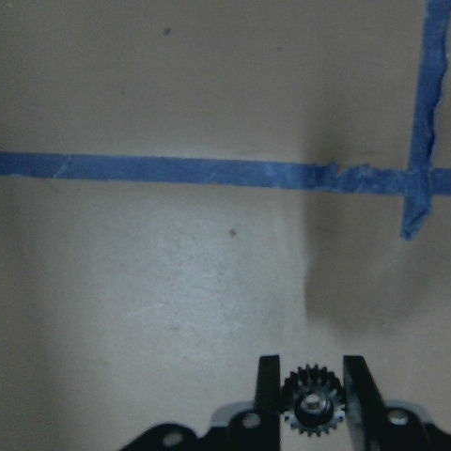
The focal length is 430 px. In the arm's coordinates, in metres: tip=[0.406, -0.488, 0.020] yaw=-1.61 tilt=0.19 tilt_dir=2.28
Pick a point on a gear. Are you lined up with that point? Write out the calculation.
Gear: at (311, 392)
Spot straight below the gripper: (312, 385)
Gap right in the image ≈ 0.001 m
Gap up in the image ≈ 0.003 m
Image right, in the arm's axes = (cos(yaw), sin(yaw)) = (cos(-1.61), sin(-1.61)) = (-0.039, -0.999)
Image up, in the arm's axes = (-sin(yaw), cos(yaw)) = (0.999, -0.039)
Move = gap right × image right + gap up × image up = 0.001 × (-0.039, -0.999) + 0.003 × (0.999, -0.039) = (0.003, -0.001) m
Target = tip + move = (0.406, -0.488) + (0.003, -0.001) = (0.409, -0.489) m
Length of the move = √(0.003² + (-0.001)²) = 0.003 m
Lined up (within 0.02 m)? 0.003 < 0.02, so yes
